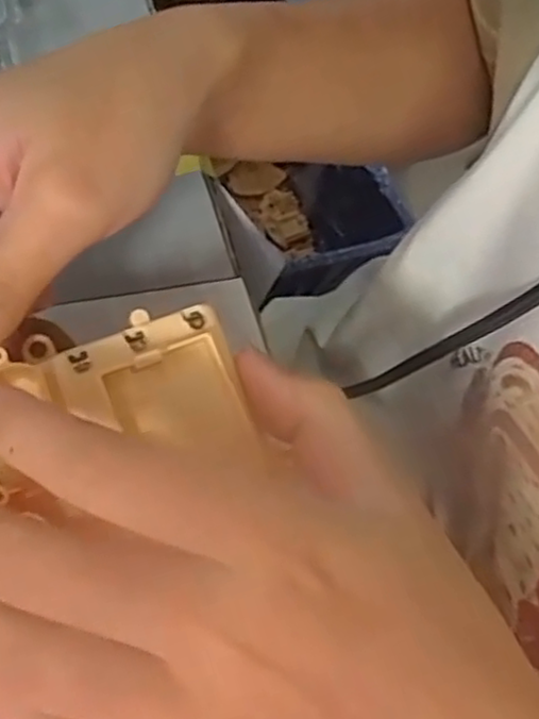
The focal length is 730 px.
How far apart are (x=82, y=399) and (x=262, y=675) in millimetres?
77

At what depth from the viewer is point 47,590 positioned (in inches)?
5.44

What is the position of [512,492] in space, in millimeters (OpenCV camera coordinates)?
(70, 39, 249)

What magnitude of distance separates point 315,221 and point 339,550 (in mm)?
222

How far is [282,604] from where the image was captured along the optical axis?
0.142 m

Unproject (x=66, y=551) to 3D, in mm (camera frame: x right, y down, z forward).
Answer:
(-40, 37, 139)

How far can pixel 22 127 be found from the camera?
6.17 inches

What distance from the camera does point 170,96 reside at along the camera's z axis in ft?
0.592

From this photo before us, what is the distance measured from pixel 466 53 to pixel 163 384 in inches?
8.48

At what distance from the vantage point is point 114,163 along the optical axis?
167 mm

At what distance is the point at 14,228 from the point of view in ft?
0.534

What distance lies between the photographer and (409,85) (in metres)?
0.305

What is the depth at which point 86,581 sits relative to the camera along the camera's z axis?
13.9cm

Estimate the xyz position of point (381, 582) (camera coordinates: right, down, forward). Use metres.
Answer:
(0.019, 0.042, 0.152)

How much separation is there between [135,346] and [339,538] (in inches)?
2.80

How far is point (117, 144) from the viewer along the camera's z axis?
16.7cm

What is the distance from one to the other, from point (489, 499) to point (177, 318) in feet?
0.424
